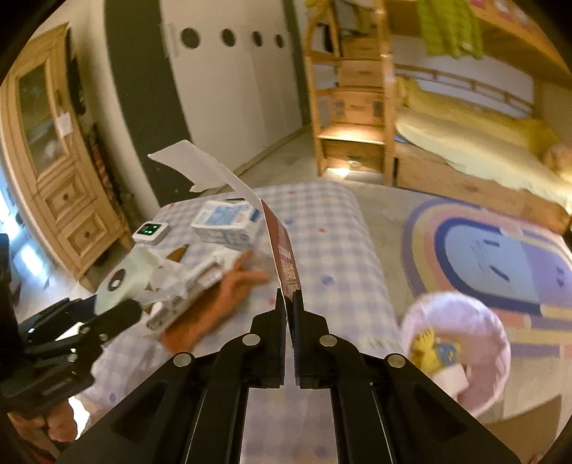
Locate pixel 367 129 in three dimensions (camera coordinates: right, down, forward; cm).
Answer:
(52.5, -75.6, 126.3)

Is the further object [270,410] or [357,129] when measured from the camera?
[357,129]

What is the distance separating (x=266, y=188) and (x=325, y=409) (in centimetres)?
42.6

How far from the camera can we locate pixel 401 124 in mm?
944

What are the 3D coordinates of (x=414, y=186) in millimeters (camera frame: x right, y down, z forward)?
(742, -336, 1120)

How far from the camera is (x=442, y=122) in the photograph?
110.1 cm

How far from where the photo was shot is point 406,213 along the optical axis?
99.9cm

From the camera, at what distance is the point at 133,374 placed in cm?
18.6

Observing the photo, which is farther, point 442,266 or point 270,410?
point 442,266

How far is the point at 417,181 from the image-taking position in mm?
1092

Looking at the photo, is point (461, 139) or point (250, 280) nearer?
point (250, 280)

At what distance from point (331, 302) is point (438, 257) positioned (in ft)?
2.55

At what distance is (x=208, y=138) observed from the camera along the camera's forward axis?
1.25 meters

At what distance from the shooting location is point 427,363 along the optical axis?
37.8 cm

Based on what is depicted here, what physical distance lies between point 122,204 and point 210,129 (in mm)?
780

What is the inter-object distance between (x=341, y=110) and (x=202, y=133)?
0.97 metres

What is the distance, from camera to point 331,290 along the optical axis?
254 millimetres

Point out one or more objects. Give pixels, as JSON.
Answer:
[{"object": "pine cabinet", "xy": [54, 160]}, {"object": "pastel rainbow rug", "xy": [493, 250]}]
